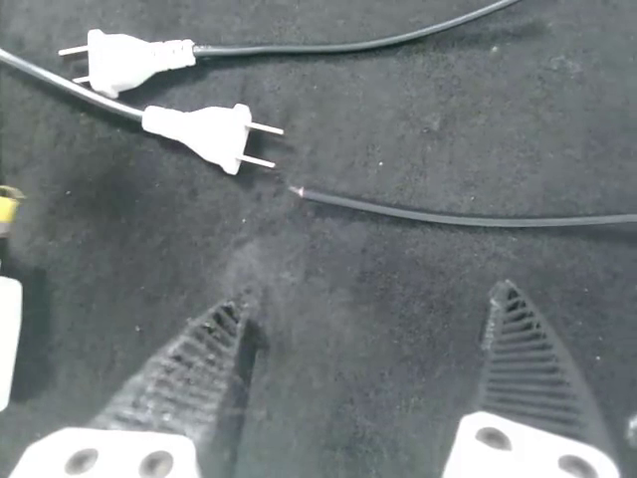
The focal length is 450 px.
Q1. Could you work out the distance between the surface at column 481, row 422 and the surface at column 233, row 46, in metres? Answer in a sentence.
A1. That's roughly 0.156 metres.

Q2. I'd like to know the distance between the surface at column 426, row 59 and the surface at column 392, row 381. [metres] Tell me briefly.
A2. approx 0.118 metres

Q3. need distance the surface at column 352, row 274 to the surface at column 49, row 122
[metres] Tell me briefly.
A3. Approximately 0.135 metres.

Q4. how far away is the surface at column 49, row 122 from the camera in this shot
[metres] Tell me briefly.
A4. Around 0.181 metres.

